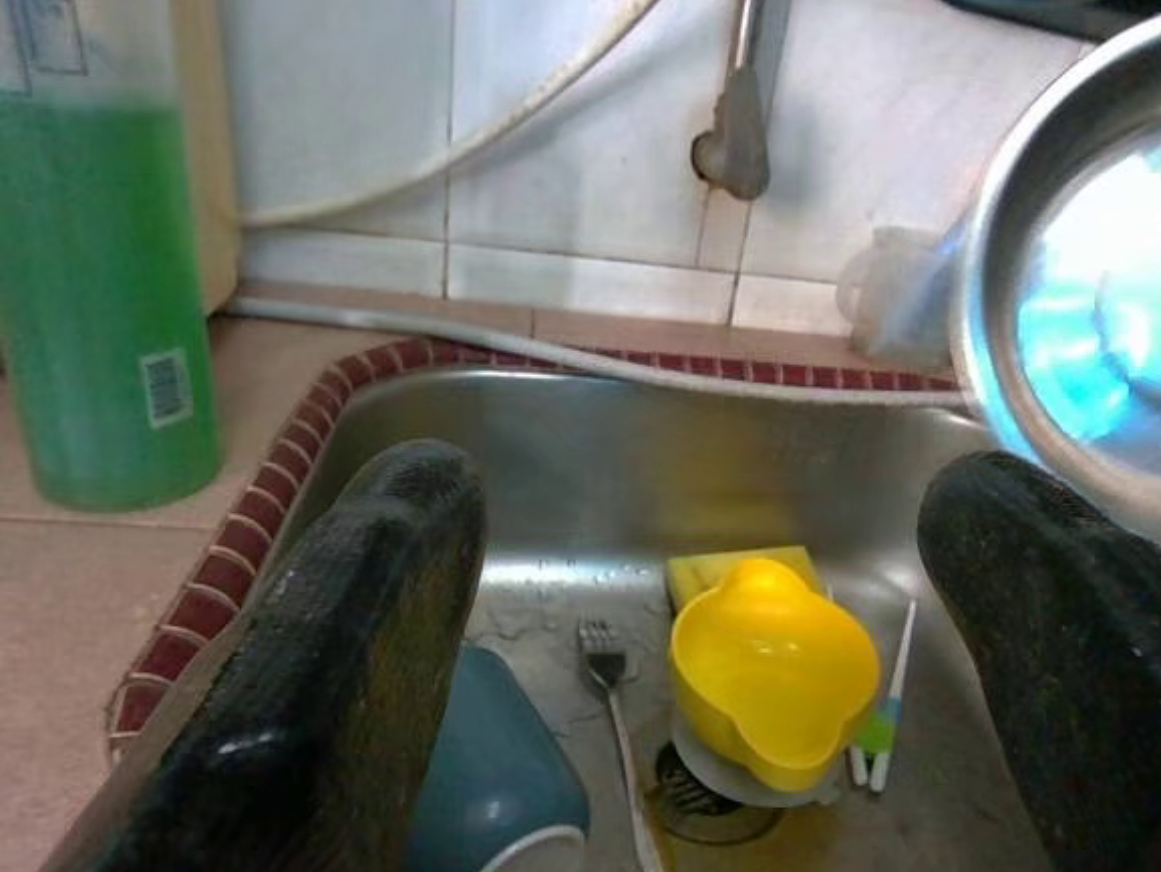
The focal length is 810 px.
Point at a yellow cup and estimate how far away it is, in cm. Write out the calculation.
Pixel: (769, 669)
Edge pixels: (680, 611), (856, 728)
Size in pixels = √((856 - 680)² + (728 - 611)²) = 211 px
Actual size ≈ 10.8 cm
Depth = focal length × actual size / size in pixels = 810 × 10.8 / 211 = 41.5 cm
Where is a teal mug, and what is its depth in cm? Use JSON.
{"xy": [485, 804], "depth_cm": 31.0}
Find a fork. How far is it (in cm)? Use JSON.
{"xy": [614, 721], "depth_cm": 43.7}
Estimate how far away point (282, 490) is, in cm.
31.8
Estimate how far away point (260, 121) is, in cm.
46.7
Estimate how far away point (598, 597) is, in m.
0.511
